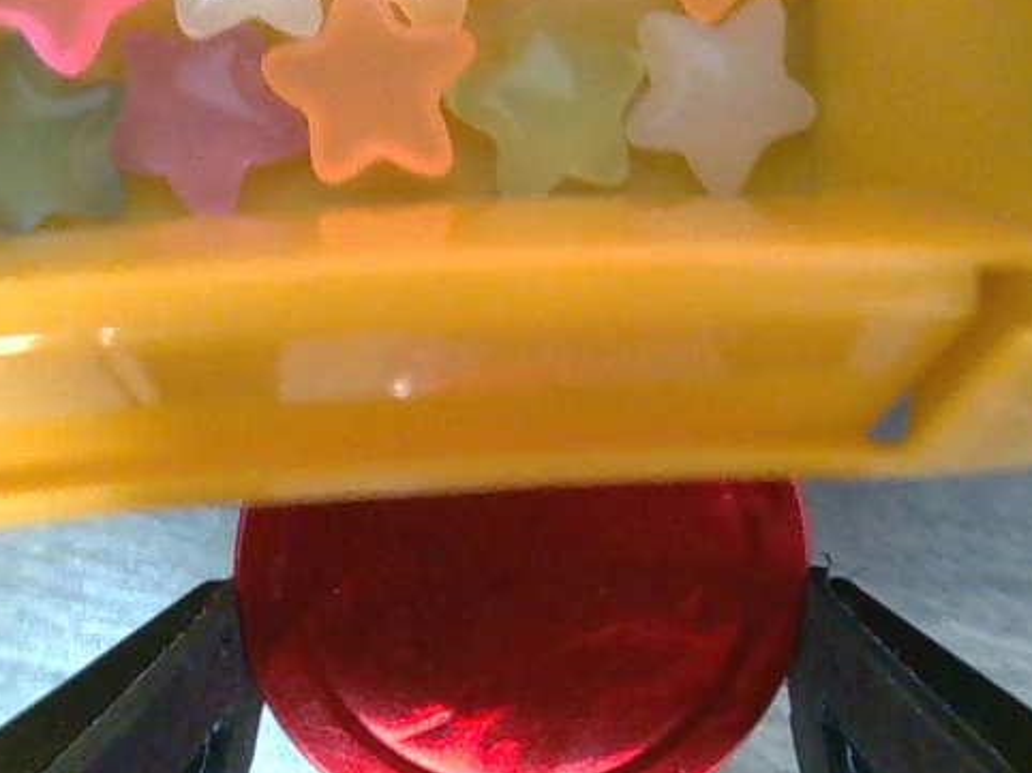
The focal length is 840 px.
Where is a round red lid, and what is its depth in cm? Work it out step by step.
Position in the image: (517, 639)
Edge pixels: (257, 684), (796, 651)
Size in the image = √((796 − 257)² + (684 − 651)²) = 540 px
Physical size ≈ 6.0 cm
Distance from the camera = focal length × physical size ÷ size in the image = 840 × 6.0 ÷ 540 = 9.3 cm
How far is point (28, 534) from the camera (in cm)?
10.3
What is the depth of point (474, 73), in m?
0.09
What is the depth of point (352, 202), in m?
0.09
